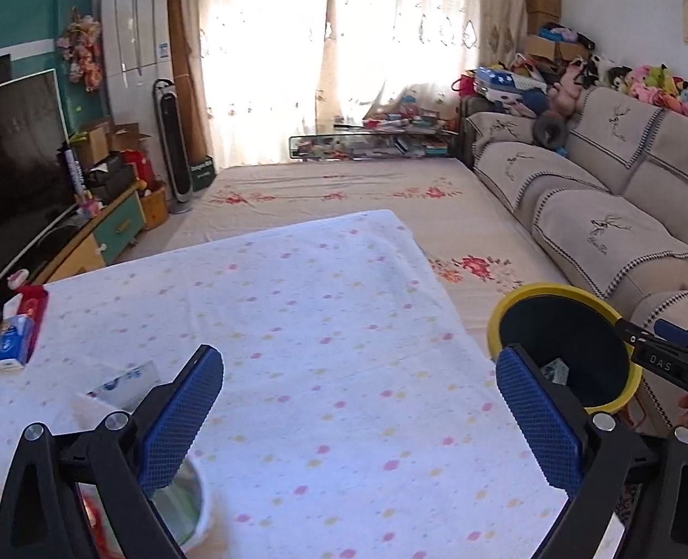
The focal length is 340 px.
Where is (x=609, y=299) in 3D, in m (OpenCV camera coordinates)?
(0.868, 0.083, 0.859)

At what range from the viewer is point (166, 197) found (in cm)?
219.9

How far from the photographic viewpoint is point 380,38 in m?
2.135

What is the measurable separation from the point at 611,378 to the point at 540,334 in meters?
0.143

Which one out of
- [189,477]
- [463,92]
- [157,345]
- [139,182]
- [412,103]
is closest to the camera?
[189,477]

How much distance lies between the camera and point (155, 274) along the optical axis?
40.1cm

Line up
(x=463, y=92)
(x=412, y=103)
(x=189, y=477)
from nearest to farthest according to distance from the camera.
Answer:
(x=189, y=477) → (x=463, y=92) → (x=412, y=103)

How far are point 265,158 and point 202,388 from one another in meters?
2.835

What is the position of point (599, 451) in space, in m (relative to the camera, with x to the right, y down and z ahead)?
(0.056, 0.040, 0.052)

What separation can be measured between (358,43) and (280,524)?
9.261ft

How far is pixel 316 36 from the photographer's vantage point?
2.126m

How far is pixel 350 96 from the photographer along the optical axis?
8.128 ft

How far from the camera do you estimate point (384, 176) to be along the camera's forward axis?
81.56 inches

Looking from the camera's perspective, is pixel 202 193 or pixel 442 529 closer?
pixel 442 529

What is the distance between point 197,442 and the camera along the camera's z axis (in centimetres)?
24.0

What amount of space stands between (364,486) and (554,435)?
189 mm

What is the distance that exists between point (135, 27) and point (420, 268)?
256.3cm

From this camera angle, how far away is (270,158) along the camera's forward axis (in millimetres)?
2653

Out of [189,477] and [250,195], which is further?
[250,195]

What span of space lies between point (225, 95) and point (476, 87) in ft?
6.457

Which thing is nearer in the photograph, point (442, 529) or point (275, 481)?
point (442, 529)

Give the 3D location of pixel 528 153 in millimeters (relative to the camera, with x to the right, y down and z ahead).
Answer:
(993, -664, 1533)

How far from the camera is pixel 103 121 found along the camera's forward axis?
1.550 metres
